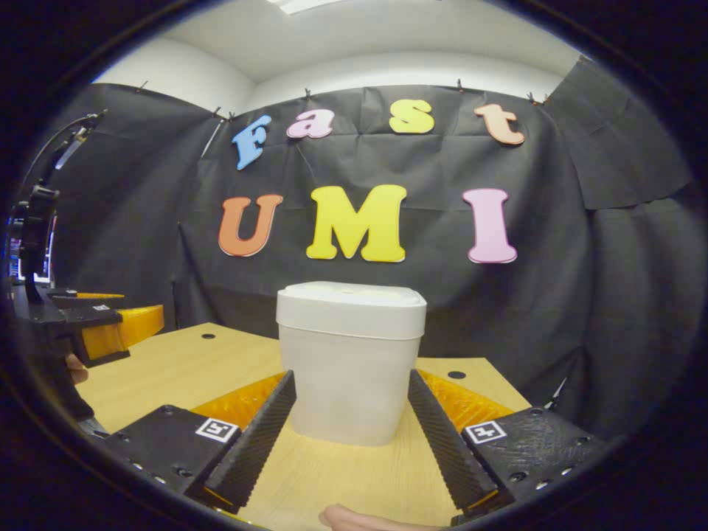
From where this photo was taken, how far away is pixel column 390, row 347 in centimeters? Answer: Approximately 25.9 centimetres.
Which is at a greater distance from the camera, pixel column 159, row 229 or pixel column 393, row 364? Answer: Pixel column 159, row 229 sits farther back.
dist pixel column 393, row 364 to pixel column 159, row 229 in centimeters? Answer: Roughly 117.0 centimetres.
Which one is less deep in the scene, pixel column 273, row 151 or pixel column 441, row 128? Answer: Pixel column 441, row 128, it seems.
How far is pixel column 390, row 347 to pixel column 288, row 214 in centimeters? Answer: Roughly 76.8 centimetres in a straight line.
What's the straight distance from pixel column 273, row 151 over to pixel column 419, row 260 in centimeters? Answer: Somewhere around 85.6 centimetres.
